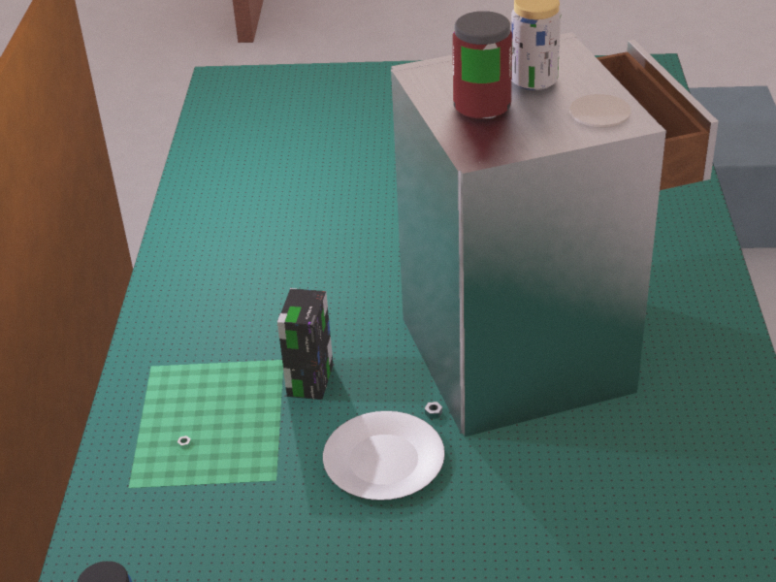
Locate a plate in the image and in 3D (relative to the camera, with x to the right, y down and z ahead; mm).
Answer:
(383,455), at (-7, 267, 2028)

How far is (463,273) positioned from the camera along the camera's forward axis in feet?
6.059

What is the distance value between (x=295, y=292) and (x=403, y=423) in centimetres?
28.5

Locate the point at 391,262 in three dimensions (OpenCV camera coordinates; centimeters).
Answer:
(0.7, -5.6, 243.9)

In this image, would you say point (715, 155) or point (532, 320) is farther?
point (715, 155)

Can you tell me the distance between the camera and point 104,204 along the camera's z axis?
127.48 inches

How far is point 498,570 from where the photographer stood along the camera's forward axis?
72.44 inches

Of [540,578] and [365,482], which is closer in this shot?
[540,578]

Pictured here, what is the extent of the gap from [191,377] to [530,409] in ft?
1.965

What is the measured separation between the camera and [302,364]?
82.57 inches

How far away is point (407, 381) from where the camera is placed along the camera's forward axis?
7.117 feet

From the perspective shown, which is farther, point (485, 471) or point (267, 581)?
point (485, 471)

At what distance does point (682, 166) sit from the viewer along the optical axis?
1.888 m

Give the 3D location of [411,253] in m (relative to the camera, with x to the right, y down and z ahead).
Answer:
(0.040, -0.063, 2.120)

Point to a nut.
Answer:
[434, 407]

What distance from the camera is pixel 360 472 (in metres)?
2.000

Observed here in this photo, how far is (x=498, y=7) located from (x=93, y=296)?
255.8 cm

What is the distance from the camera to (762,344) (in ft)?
7.228

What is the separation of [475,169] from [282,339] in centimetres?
50.7
